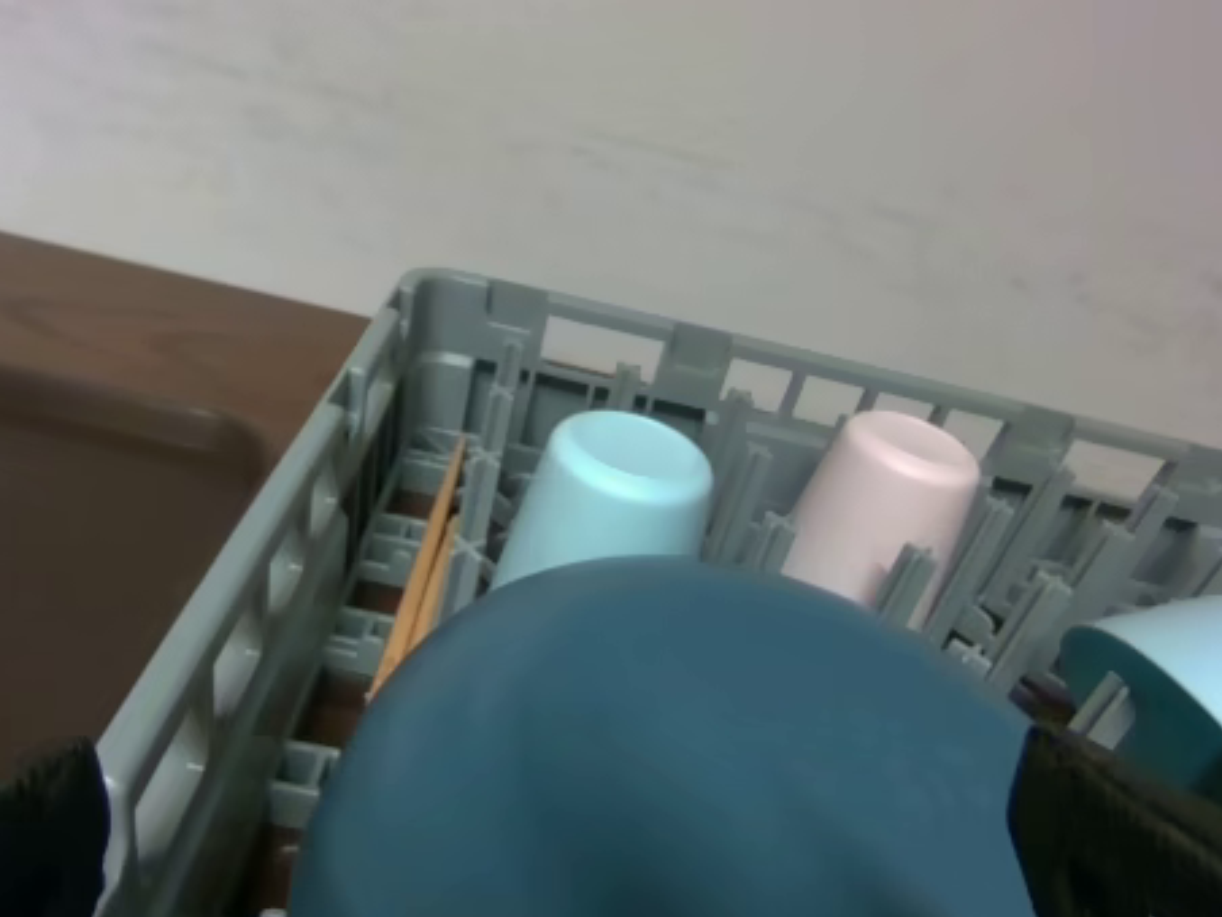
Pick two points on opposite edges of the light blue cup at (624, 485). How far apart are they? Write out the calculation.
Actual size ~ 6.3 cm
Opposite edges: (524, 501), (711, 473)
Size in pixels = sqrt((711 - 524)**2 + (501 - 473)**2) = 189 px
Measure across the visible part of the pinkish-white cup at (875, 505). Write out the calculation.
Actual size ~ 5.9 cm
Opposite edges: (812, 480), (955, 538)
Size in pixels = sqrt((955 - 812)**2 + (538 - 480)**2) = 154 px
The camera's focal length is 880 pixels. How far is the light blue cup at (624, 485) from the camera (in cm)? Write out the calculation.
Distance = focal length * actual size / size in pixels = 880 * 6.3 / 189 = 29.3 cm
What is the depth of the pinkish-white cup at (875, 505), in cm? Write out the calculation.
Distance = focal length * actual size / size in pixels = 880 * 5.9 / 154 = 33.7 cm
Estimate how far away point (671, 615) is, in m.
0.217
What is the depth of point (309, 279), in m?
0.609
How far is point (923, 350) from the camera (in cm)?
60.2
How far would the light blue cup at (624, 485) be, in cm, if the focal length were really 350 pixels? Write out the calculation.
Distance = focal length * actual size / size in pixels = 350 * 6.3 / 189 = 11.7 cm
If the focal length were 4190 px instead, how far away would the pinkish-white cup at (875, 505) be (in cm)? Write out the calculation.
Distance = focal length * actual size / size in pixels = 4190 * 5.9 / 154 = 160.5 cm
